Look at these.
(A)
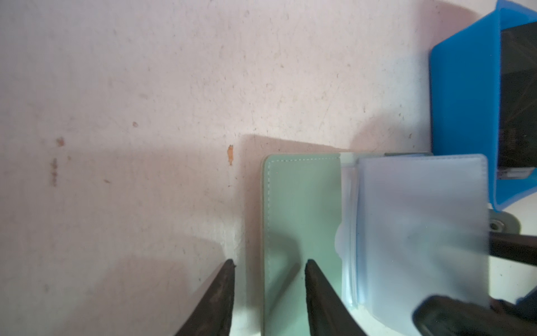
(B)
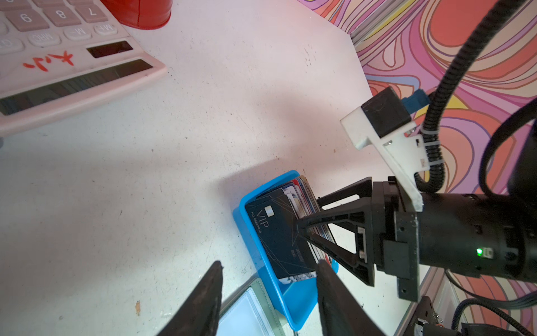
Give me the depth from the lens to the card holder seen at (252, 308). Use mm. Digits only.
195
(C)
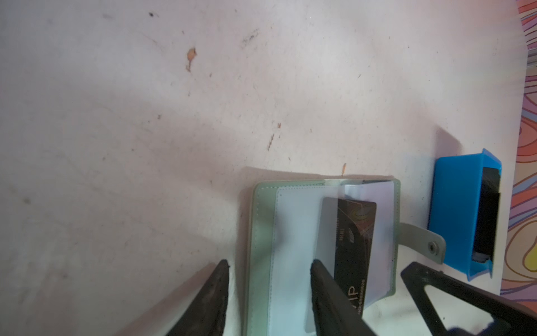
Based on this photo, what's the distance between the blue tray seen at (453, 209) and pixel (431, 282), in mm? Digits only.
123
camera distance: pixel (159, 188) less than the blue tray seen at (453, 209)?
yes
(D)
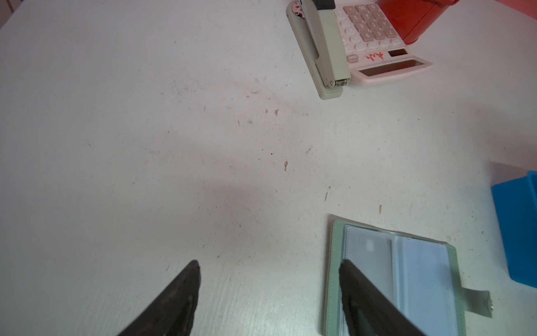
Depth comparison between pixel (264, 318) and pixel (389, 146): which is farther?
pixel (389, 146)
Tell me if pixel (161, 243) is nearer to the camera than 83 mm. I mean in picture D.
no
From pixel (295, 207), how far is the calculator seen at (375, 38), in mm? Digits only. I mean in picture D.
248
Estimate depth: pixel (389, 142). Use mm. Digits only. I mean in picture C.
175
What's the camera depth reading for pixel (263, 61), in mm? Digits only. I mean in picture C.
107
